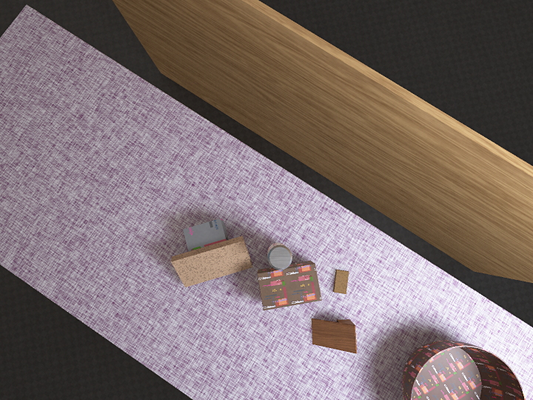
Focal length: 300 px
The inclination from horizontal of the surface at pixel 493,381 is 70°.
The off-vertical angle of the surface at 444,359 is 90°.
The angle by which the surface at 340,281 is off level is 0°.
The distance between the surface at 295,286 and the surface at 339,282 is 13.3 centimetres.
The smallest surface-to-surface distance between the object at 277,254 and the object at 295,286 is 0.6 centimetres.
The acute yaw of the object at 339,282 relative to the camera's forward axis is 8°.
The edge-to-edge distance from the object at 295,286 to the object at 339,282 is 4.2 centimetres.
